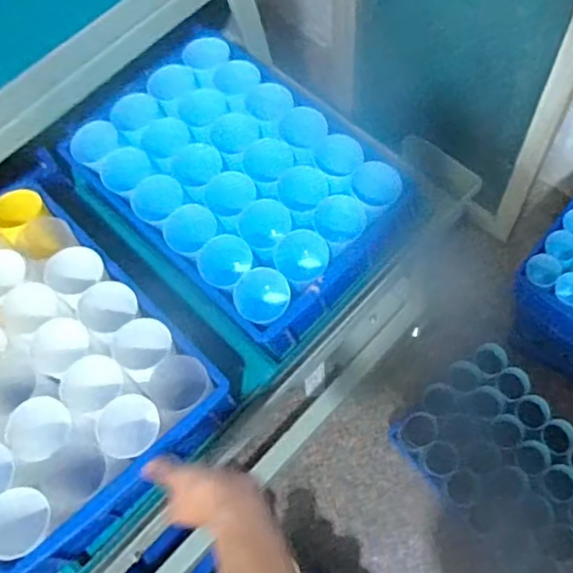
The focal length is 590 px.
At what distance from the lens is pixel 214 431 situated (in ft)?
2.261

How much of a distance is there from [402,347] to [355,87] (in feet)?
2.005

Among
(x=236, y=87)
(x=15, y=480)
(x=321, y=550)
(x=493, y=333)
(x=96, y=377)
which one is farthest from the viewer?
(x=493, y=333)

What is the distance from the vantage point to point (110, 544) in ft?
2.354

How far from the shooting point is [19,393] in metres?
0.679

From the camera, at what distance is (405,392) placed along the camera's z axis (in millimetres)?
1303

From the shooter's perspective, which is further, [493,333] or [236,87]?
[493,333]

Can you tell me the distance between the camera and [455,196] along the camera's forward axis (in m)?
1.342

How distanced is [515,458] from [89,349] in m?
0.722

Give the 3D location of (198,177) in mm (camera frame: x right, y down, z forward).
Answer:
(-104, -137, 764)

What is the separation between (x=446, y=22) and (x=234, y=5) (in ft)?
1.510

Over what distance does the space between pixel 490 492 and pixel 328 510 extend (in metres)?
0.363

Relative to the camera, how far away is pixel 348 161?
28.65 inches

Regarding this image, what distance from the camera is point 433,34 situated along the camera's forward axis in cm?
115.6

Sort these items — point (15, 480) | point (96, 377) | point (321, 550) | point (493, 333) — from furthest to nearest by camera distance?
point (493, 333), point (321, 550), point (96, 377), point (15, 480)

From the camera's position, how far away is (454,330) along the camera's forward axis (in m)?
1.330

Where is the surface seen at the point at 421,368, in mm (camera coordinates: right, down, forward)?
(313, 188, 1312)

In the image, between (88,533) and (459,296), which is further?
(459,296)

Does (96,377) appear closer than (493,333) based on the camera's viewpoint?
Yes

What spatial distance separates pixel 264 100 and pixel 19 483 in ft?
1.694

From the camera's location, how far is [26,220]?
79.5 centimetres

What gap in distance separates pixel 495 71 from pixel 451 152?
0.232 m

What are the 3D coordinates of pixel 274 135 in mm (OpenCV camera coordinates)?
(-10, -193, 766)
